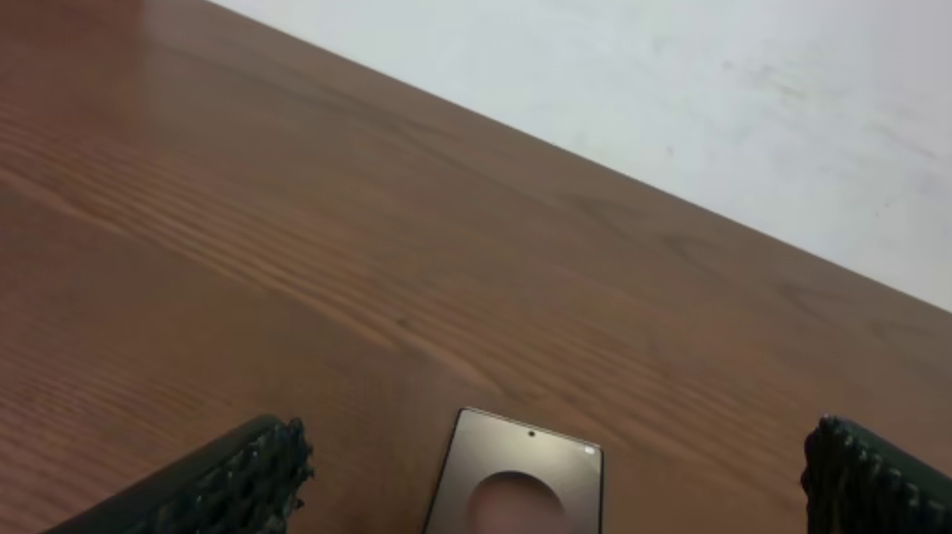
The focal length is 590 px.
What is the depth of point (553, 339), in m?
0.371
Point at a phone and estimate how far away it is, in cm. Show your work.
Position in the image: (513, 514)
Endpoints: (436, 488), (602, 488)
Span in pixels = 602 - 436 = 166 px
Physical span ≈ 7.8 cm
Distance = focal length × physical span / span in pixels = 590 × 7.8 / 166 = 27.7 cm
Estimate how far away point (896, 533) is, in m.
0.075
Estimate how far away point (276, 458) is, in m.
0.091
